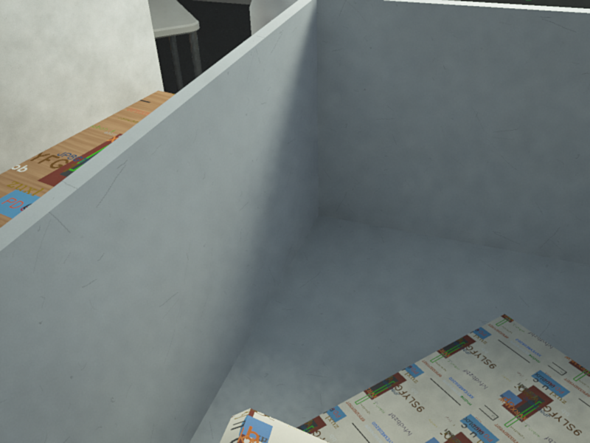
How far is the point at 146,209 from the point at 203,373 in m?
0.15

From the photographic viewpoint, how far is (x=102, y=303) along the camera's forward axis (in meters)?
0.25

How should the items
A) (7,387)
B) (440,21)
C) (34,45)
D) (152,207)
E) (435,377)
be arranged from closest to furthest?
(7,387) → (152,207) → (435,377) → (440,21) → (34,45)

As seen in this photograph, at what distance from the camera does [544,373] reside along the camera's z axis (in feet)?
1.19

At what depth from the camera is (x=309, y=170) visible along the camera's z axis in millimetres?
518

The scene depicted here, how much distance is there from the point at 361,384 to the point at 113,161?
0.827 ft

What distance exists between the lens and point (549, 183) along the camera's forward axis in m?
0.47

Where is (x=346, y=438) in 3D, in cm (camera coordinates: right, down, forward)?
(3.1, 12.9, 33.1)

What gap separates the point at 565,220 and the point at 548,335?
10.9 centimetres

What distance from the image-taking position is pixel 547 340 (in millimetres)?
431

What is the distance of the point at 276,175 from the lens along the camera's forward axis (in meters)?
0.44

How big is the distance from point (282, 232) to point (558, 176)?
0.24 m

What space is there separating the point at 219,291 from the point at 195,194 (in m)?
0.08

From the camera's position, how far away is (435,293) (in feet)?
1.57

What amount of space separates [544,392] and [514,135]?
20.9 centimetres

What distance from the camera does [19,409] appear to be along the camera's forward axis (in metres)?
0.21

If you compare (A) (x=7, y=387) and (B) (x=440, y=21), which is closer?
(A) (x=7, y=387)

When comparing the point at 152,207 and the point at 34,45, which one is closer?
the point at 152,207

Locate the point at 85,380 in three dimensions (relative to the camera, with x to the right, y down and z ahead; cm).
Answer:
(-9.4, 7.1, 24.9)

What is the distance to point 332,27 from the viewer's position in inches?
18.10

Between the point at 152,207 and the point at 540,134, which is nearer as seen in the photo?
the point at 152,207

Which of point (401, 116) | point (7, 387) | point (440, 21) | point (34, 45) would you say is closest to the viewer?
point (7, 387)

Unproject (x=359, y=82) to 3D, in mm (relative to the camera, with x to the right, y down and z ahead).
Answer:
(56, -120, 479)
